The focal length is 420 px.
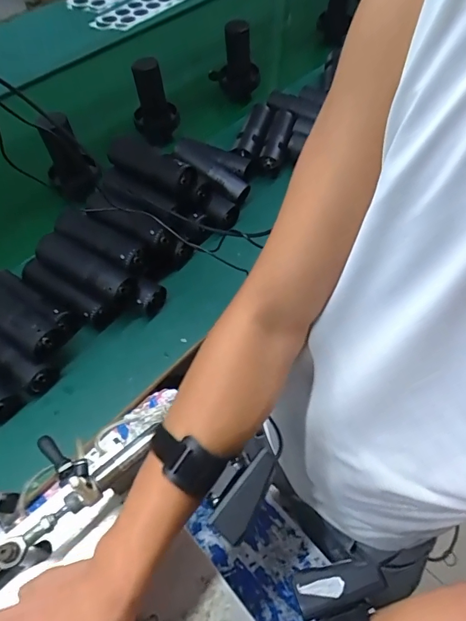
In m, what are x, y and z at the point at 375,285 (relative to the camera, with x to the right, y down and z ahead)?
(0.092, -0.016, 0.269)

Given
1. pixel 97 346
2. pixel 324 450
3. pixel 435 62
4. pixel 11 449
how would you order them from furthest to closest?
pixel 97 346 > pixel 11 449 > pixel 324 450 > pixel 435 62

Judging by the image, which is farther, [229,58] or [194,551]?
[229,58]

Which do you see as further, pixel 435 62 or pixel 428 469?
pixel 428 469

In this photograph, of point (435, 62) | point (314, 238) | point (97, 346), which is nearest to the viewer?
point (435, 62)

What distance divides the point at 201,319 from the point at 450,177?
513 millimetres

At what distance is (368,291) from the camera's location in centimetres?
27.5

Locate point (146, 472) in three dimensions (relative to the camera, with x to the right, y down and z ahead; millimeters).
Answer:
(-68, 126, 323)

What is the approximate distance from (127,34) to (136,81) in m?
0.580

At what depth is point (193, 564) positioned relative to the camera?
1.282 feet

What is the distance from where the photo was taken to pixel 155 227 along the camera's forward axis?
0.658 meters

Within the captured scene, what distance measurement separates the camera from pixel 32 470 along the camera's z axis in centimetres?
58.1

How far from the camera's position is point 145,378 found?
646 millimetres

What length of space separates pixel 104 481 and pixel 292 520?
29.2 cm

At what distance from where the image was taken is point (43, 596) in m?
0.319

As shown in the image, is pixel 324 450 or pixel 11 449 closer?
pixel 324 450

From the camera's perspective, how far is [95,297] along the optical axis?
633mm

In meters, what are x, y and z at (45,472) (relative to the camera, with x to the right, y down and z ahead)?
(-0.253, 0.219, 0.562)

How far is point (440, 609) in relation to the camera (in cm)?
29.0

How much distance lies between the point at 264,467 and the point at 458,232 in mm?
219

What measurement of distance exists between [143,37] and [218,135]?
1.934 feet

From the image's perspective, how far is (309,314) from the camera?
0.320 meters

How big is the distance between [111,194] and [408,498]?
58.3 centimetres
